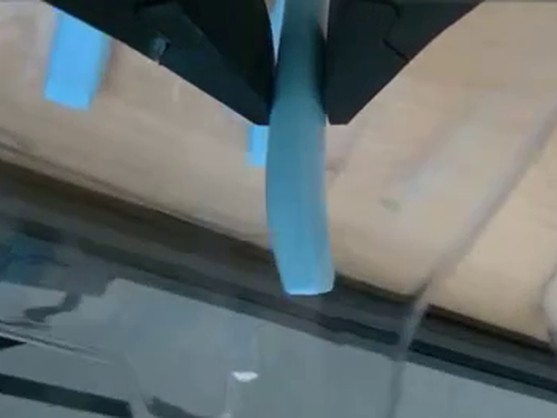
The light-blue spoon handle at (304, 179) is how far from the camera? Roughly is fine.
around 9 cm

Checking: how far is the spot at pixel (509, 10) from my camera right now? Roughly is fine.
around 17 cm

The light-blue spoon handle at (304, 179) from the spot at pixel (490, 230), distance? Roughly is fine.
around 15 cm

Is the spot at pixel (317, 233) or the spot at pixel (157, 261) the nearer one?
the spot at pixel (317, 233)

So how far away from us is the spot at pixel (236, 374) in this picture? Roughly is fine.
around 23 cm

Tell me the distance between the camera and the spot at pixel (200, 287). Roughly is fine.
around 20 cm

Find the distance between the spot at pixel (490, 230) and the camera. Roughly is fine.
around 21 cm

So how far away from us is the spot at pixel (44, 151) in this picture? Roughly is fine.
around 19 cm

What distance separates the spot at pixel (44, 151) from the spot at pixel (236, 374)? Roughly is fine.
around 12 cm

